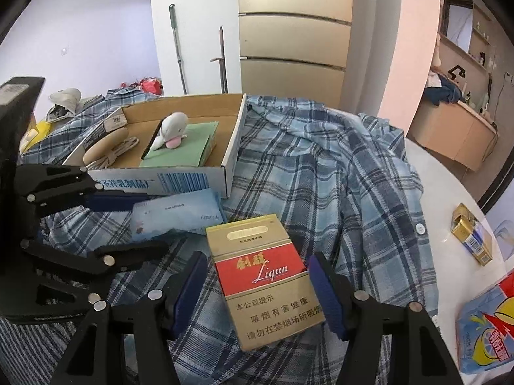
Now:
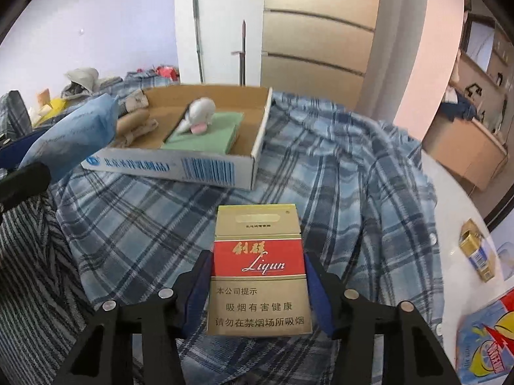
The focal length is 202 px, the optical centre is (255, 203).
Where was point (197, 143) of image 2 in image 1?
[172, 157]
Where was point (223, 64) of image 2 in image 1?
[204, 72]
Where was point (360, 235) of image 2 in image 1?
[340, 233]
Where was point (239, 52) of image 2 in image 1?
[219, 59]
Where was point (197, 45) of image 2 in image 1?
[177, 54]
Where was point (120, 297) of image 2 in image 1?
hidden
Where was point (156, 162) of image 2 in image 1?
[136, 180]
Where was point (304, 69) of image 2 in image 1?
[284, 69]
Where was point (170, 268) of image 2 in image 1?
[155, 280]
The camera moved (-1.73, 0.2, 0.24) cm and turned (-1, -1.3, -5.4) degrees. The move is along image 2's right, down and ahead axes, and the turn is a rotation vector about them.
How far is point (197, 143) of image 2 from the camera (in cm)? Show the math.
Match in image 1: (172, 157)
Lens distortion: too large to triangulate
Estimated depth ≈ 18.5 cm
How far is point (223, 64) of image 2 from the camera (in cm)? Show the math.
Match in image 1: (204, 72)
Lens distortion: too large to triangulate
Estimated depth ≈ 134.9 cm
